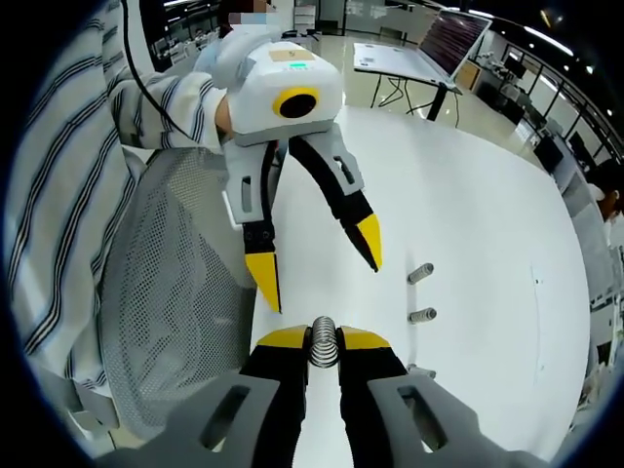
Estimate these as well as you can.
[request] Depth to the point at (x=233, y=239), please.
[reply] I'd estimate 30.4 cm.
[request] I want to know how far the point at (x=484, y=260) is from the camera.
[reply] The point at (x=484, y=260) sits about 29.1 cm away.
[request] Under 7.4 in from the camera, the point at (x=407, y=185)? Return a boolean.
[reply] false
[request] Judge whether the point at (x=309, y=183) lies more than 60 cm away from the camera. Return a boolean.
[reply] false
